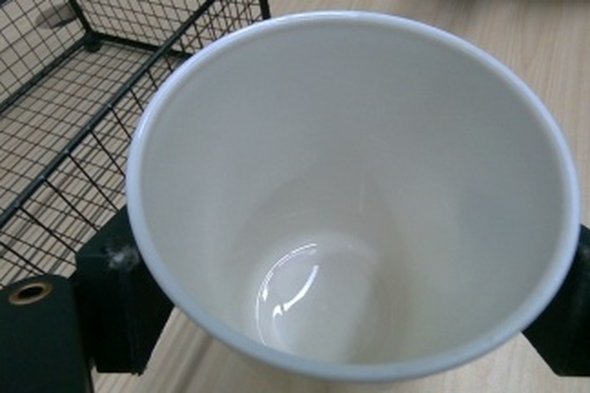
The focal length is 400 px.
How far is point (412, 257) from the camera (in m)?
0.104
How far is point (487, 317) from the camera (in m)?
0.059
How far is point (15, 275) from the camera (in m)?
0.232
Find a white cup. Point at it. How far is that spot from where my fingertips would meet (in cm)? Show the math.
Where the fingertips would meet: at (328, 201), depth ≈ 11.4 cm
White cup: at (354, 193), depth ≈ 11.6 cm
Forward = object depth − fingertip depth = 11.6 − 11.4 = 0.2 cm
Right of the fingertips ≈ 0.8 cm
Down from the fingertips ≈ -0.2 cm
Straight-line distance = √(forward² + right² + down²) = √(0.2² + 0.8² + (-0.2)²) = 0.8 cm
